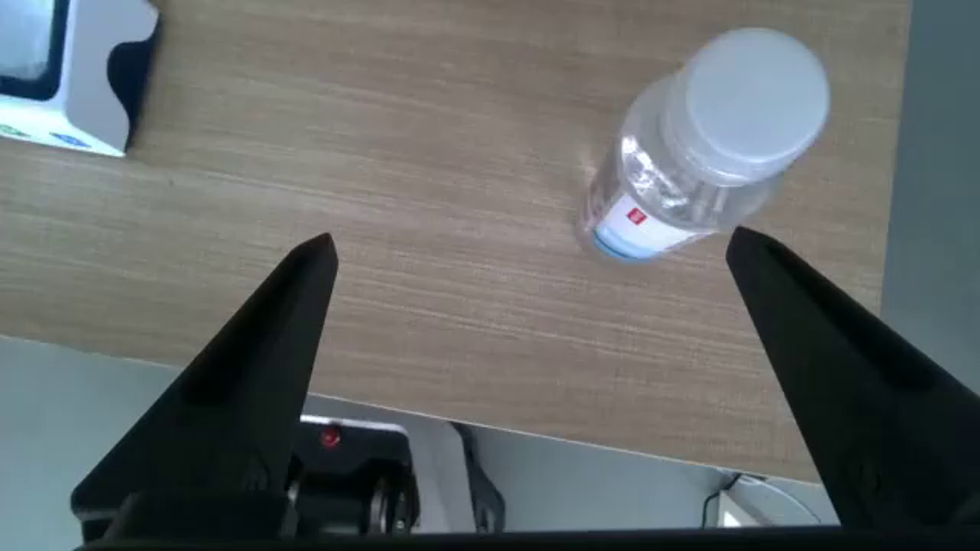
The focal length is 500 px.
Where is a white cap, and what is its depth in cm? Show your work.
Pixel: (746, 109)
Edge pixels: (695, 56), (796, 156)
Span in pixels = sqrt((796 - 695)^2 + (156 - 56)^2) = 142 px
Real span ≈ 4.3 cm
Depth = focal length * real span / span in pixels = 500 * 4.3 / 142 = 15.1 cm
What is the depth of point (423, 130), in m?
0.344
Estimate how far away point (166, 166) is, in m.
0.351
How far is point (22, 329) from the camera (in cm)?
34.3
